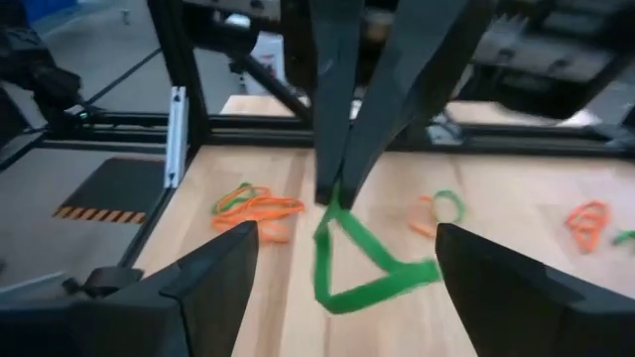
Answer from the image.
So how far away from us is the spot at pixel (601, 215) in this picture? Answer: about 43.5cm
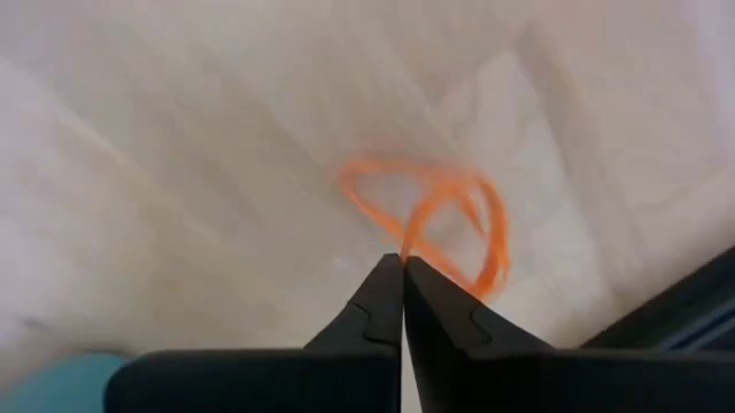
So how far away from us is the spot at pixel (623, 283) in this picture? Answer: about 18.2cm
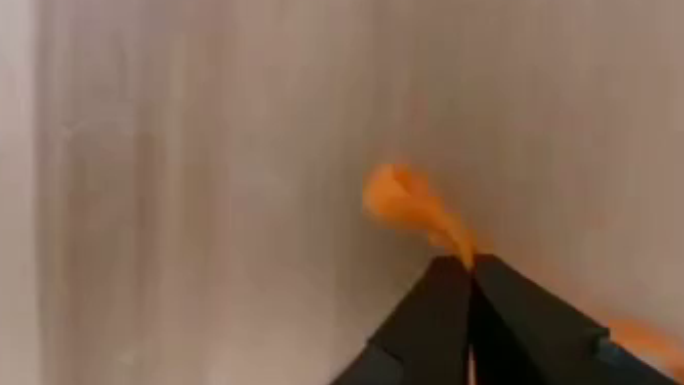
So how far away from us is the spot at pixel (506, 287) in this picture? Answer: about 8.9cm
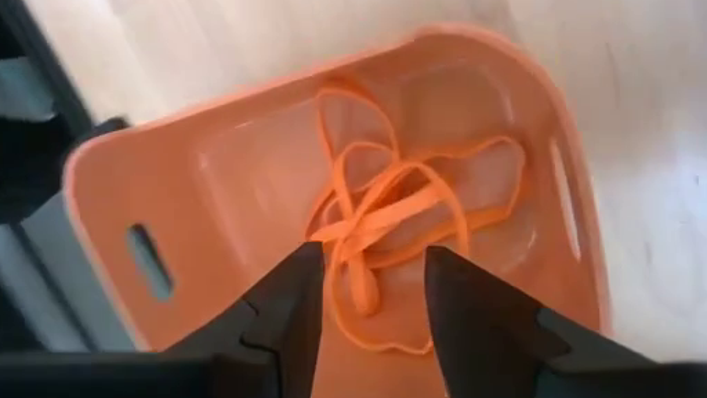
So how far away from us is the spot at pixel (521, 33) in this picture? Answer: about 13.9cm
